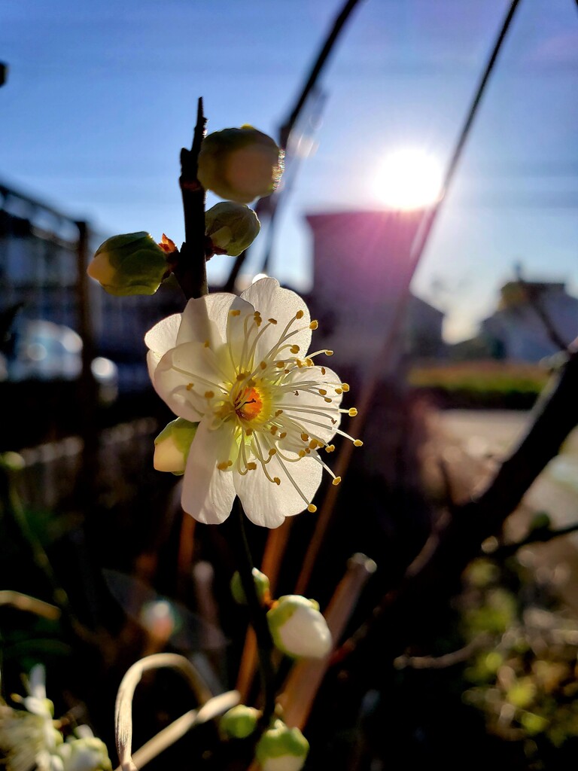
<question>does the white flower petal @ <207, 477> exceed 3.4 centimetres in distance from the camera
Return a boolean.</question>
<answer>true</answer>
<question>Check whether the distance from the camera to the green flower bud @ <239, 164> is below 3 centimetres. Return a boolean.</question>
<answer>false</answer>
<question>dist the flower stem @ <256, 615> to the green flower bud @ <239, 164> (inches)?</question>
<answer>1.9 inches</answer>
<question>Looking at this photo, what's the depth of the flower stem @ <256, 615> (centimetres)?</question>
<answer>7.4 centimetres</answer>
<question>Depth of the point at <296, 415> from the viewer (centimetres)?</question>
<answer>9.1 centimetres</answer>
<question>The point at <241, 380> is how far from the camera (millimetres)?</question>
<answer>85 millimetres</answer>
